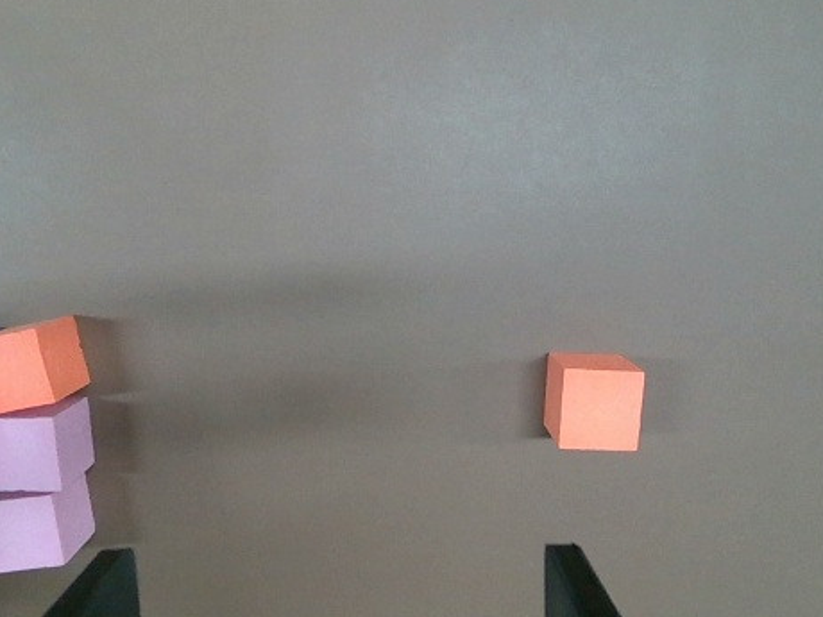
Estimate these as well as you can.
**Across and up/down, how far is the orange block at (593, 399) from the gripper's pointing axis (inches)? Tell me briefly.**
Move the gripper 6.5 inches right and 2.0 inches down.

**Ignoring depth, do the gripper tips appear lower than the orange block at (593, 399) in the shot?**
Yes.

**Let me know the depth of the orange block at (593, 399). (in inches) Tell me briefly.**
Approximately 20.0 inches.

